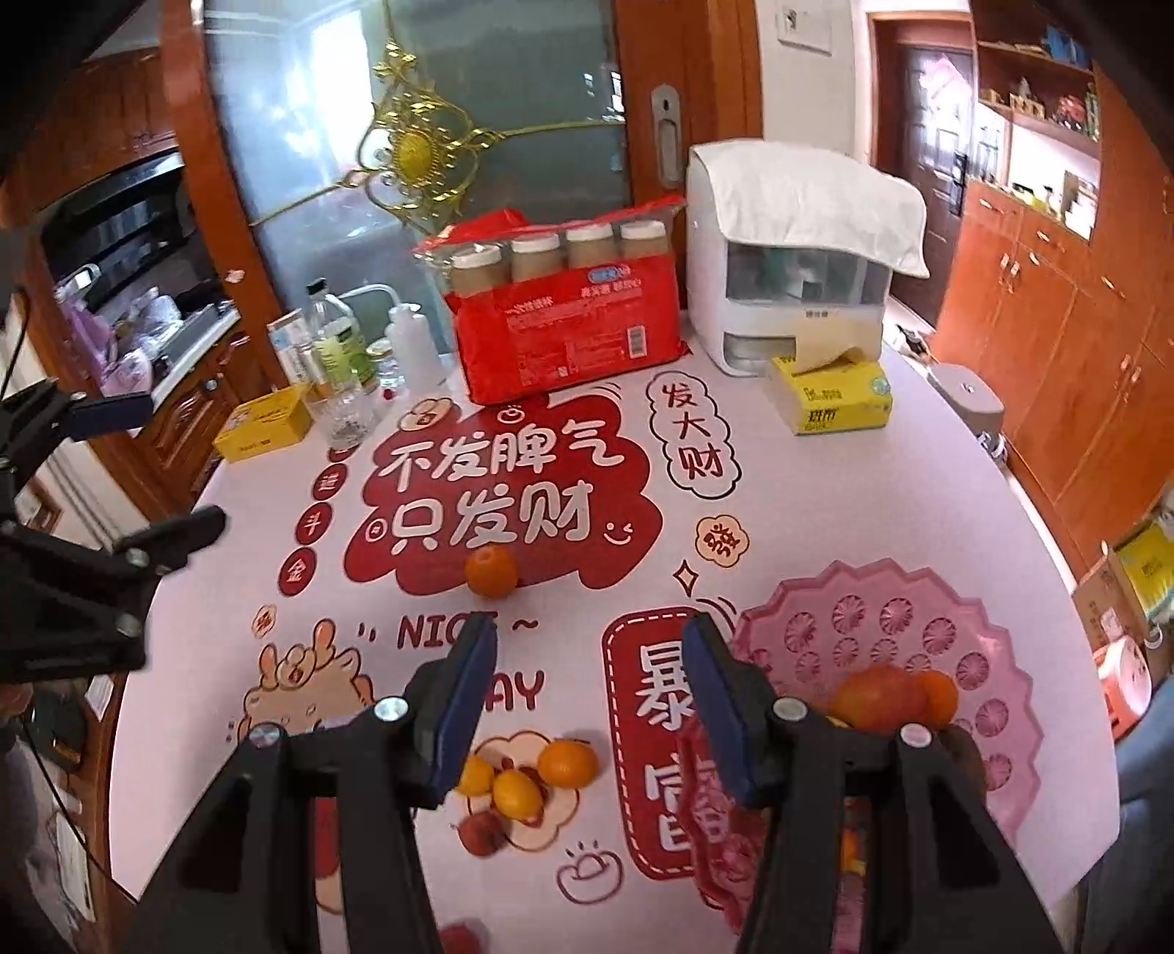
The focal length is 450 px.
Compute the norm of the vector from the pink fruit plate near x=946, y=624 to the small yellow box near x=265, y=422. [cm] Just about 84.7 cm.
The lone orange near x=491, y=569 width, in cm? Somewhere near 4.5 cm.
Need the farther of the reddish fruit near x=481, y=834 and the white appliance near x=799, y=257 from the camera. The white appliance, it's more distant.
